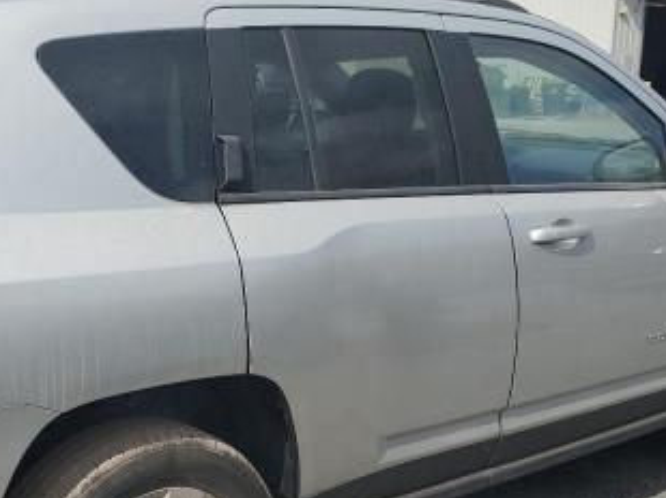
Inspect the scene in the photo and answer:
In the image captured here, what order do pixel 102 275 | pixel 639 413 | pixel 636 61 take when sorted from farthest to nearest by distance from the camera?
pixel 636 61 → pixel 639 413 → pixel 102 275

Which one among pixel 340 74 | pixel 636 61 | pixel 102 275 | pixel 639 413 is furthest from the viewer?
pixel 636 61

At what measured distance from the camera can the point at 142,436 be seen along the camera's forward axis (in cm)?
265

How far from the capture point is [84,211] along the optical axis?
2.58m

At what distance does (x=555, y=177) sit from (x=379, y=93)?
77cm

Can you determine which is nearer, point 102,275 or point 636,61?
point 102,275

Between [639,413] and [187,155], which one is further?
[639,413]

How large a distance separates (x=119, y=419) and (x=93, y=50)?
35.5 inches

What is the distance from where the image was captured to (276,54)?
10.2ft

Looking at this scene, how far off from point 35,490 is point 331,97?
1.38 m

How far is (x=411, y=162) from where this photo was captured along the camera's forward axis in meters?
3.35

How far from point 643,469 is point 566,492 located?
486 millimetres

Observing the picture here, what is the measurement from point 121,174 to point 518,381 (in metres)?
1.50

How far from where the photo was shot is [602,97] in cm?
411

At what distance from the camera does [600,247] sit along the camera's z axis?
373 centimetres

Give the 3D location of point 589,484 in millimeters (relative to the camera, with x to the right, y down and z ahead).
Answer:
(1031, 951, 4617)

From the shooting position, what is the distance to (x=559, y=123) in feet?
13.4

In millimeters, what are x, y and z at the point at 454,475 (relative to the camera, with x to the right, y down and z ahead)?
(370, 695, 3470)

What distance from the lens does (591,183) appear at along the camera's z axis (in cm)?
388

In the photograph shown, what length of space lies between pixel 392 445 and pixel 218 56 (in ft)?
3.93

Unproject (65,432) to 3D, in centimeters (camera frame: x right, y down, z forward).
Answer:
(-63, 43, 259)

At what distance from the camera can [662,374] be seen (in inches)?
164

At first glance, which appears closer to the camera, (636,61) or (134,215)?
(134,215)
